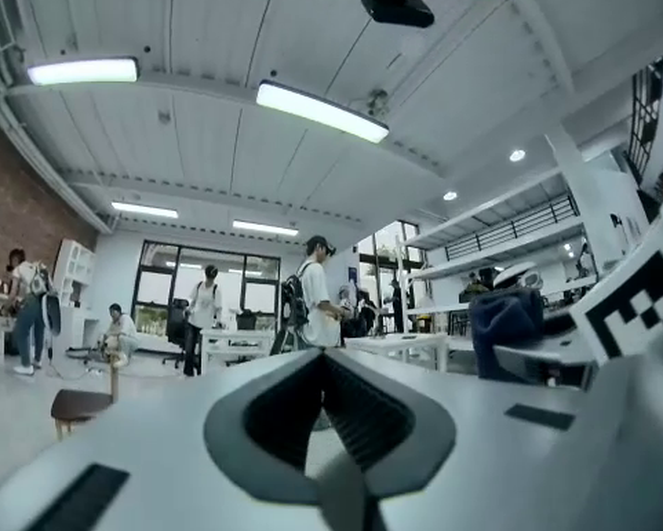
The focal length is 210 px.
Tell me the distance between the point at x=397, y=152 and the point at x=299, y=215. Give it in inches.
Roughly 81.4 inches in a straight line.

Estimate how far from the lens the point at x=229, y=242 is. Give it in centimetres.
The camera is 464.6 centimetres from the point at x=229, y=242.

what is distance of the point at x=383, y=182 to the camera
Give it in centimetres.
295.5 centimetres, roughly.

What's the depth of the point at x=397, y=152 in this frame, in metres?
2.159 metres or so.

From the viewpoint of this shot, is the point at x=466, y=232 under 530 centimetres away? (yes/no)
Yes.

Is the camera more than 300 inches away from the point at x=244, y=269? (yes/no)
No.

